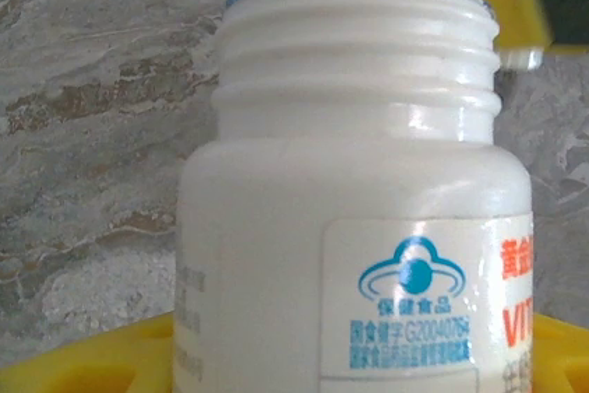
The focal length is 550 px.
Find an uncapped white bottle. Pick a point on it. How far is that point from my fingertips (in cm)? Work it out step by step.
Where the fingertips would meet: pixel (346, 337), depth ~ 9.3 cm
Uncapped white bottle: pixel (353, 116), depth ~ 5.6 cm
Ahead = object depth - fingertip depth = 5.6 - 9.3 = -3.7 cm
Right of the fingertips ~ 0.0 cm
Down from the fingertips ~ -3.6 cm
Straight-line distance = sqrt(ahead**2 + right**2 + down**2) = sqrt((-3.7)**2 + 0.0**2 + (-3.6)**2) = 5.2 cm
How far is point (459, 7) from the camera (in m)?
0.061
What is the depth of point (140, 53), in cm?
37.3
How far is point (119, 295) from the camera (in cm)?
26.9
